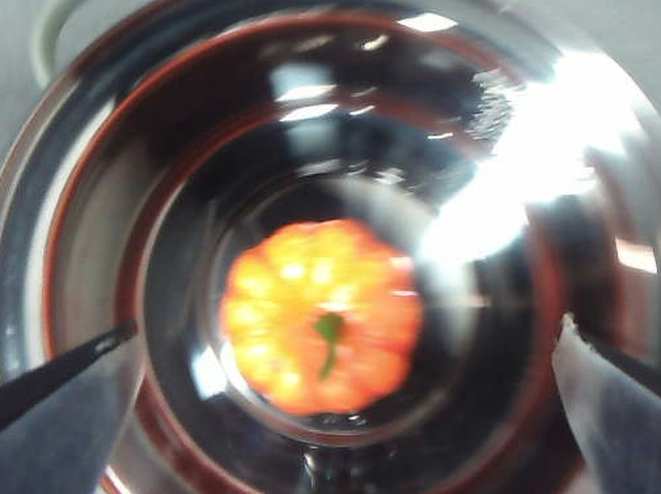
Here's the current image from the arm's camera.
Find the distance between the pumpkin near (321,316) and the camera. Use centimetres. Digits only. 21.7
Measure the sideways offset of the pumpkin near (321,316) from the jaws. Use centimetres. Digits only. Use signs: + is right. -1.1
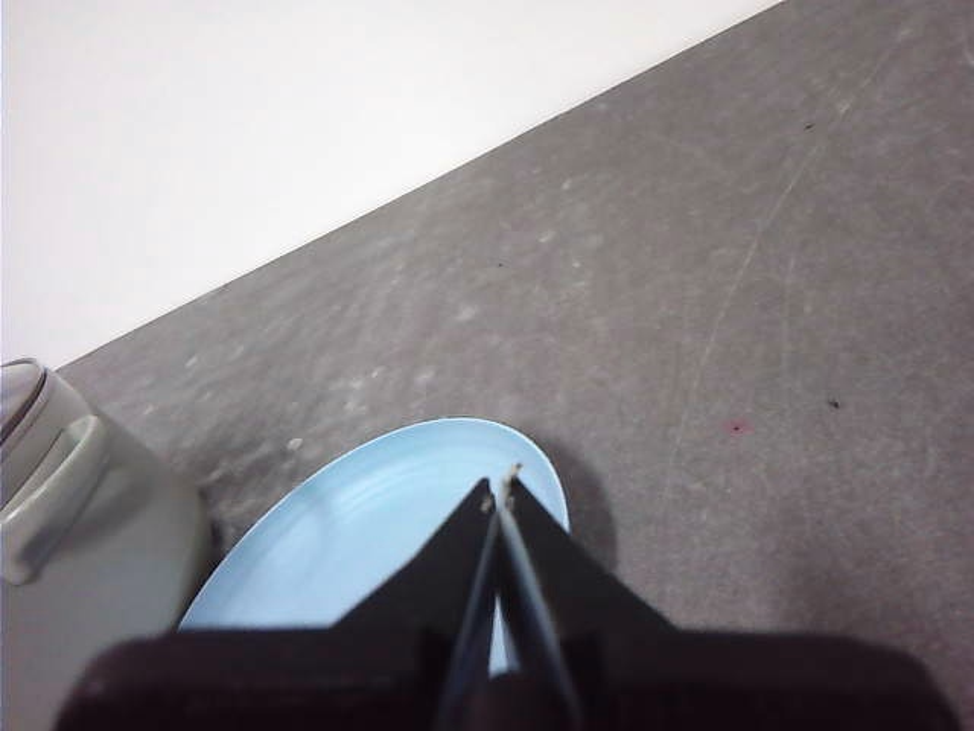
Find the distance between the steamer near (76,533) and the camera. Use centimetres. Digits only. 28.1
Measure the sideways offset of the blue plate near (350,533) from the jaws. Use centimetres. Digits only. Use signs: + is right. -7.5
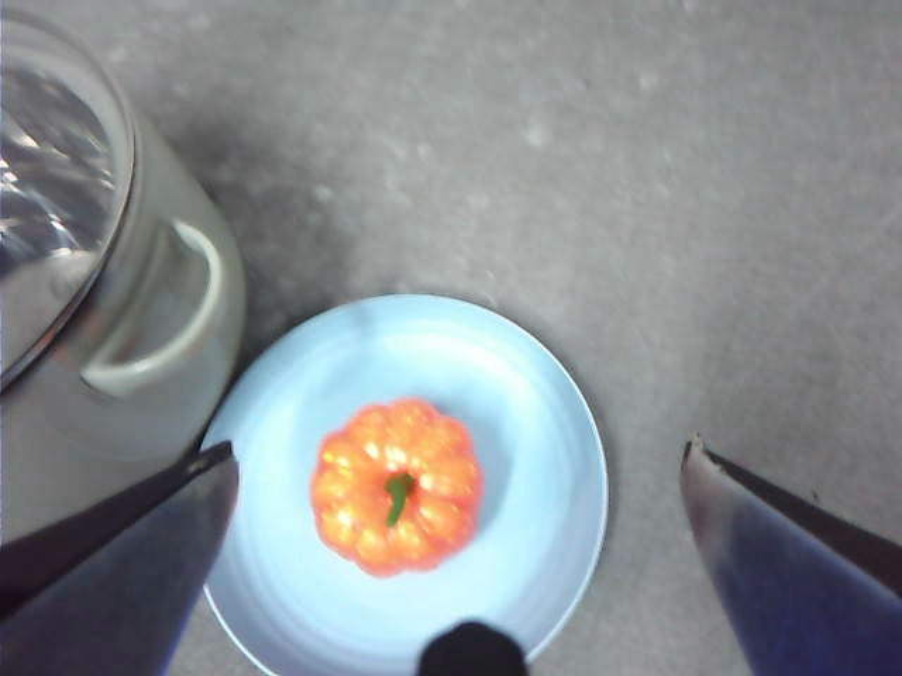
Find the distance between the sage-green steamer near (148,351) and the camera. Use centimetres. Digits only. 25.5
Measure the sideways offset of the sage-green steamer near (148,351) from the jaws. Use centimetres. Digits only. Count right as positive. -12.5
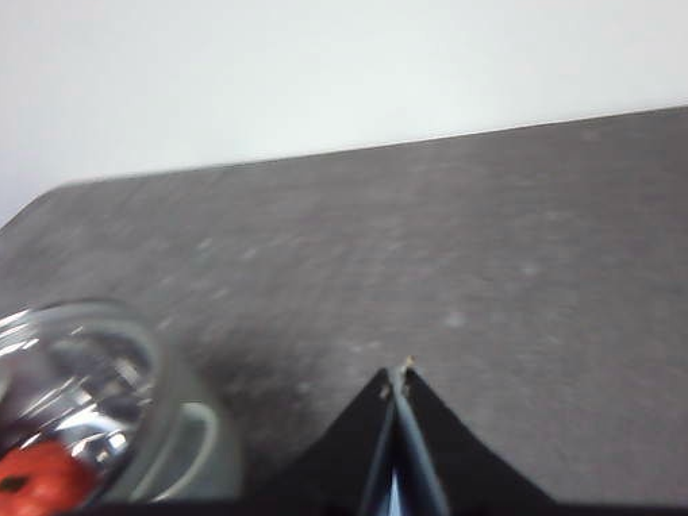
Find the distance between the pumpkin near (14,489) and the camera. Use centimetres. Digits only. 37.2
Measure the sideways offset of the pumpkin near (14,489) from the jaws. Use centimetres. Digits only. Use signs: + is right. -23.2
